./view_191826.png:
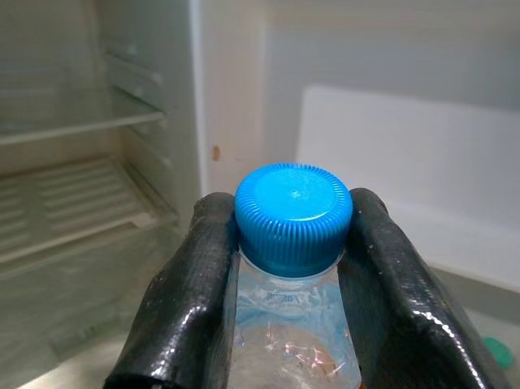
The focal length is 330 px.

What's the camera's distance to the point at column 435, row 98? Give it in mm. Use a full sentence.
The image puts the point at column 435, row 98 at a depth of 263 millimetres.
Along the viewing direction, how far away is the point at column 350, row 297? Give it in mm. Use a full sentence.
Seen from the camera, the point at column 350, row 297 lies at a depth of 82 millimetres.
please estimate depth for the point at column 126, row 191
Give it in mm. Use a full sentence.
As far as I can tell, the point at column 126, row 191 is 582 millimetres from the camera.
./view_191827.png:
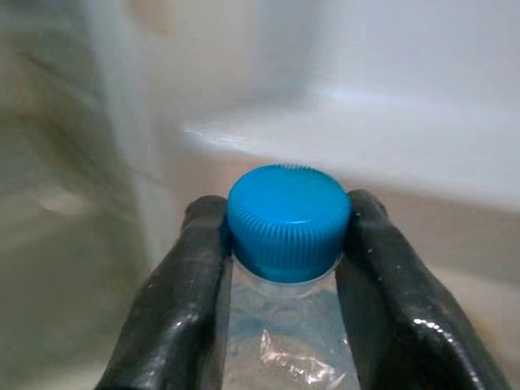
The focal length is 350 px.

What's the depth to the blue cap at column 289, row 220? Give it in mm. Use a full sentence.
Looking through the camera, the blue cap at column 289, row 220 is about 75 millimetres away.
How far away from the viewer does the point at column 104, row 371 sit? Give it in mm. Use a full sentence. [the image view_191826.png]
The distance between the lens and the point at column 104, row 371 is 554 millimetres.
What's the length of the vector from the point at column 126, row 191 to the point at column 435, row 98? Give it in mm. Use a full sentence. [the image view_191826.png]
From the point at column 126, row 191 to the point at column 435, row 98 it is 505 millimetres.
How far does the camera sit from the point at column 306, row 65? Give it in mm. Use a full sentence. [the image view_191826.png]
Along the camera's viewing axis, the point at column 306, row 65 is 303 millimetres out.
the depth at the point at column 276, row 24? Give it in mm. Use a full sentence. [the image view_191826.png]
Along the camera's viewing axis, the point at column 276, row 24 is 293 millimetres out.
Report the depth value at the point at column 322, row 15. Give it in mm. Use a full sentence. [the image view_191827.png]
The camera's distance to the point at column 322, row 15 comes out to 175 millimetres.
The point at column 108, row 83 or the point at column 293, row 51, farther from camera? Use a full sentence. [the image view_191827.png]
Of the point at column 108, row 83 and the point at column 293, row 51, the camera is farther from the point at column 108, row 83.
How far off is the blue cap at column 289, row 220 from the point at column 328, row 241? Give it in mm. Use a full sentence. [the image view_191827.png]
Going straight from the point at column 328, row 241 to the blue cap at column 289, row 220 covers 10 millimetres.
